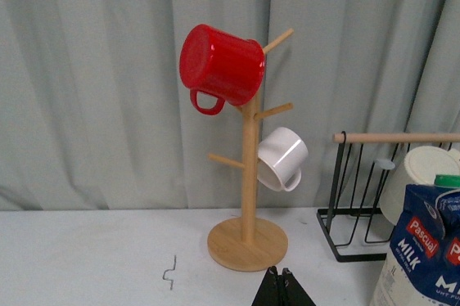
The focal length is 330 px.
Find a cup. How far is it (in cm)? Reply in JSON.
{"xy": [221, 65], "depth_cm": 32.3}
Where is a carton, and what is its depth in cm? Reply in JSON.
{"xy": [426, 290], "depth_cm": 28.4}
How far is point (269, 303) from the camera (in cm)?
8.0
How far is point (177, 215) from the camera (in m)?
0.584
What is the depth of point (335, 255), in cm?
49.6
